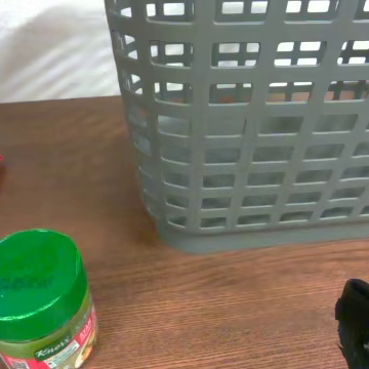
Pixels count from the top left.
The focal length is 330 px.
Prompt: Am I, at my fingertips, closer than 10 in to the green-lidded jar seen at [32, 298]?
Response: yes

